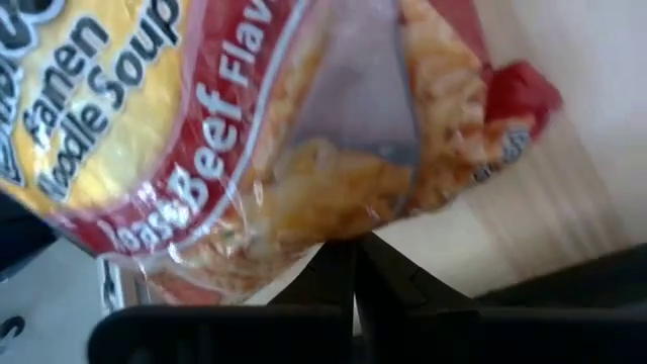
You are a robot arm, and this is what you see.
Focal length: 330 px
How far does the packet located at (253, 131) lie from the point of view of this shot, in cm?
6.3 centimeters

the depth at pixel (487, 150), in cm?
6.5 centimeters

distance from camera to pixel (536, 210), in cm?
10.9 centimeters

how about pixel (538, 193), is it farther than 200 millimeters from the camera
nope

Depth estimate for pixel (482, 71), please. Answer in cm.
6.2 centimeters

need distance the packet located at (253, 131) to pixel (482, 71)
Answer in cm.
4.5 centimeters

